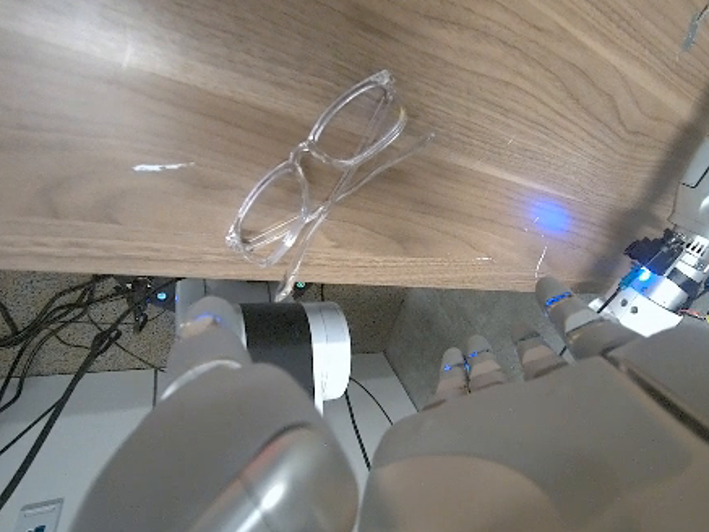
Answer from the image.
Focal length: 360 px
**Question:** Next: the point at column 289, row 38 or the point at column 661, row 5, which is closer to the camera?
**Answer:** the point at column 289, row 38

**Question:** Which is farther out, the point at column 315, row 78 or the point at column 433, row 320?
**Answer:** the point at column 433, row 320

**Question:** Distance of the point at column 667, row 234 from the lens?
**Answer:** 32.1 cm

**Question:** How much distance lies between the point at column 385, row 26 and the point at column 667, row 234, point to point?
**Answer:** 32.6 cm

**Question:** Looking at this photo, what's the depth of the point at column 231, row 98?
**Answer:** 21.3 cm

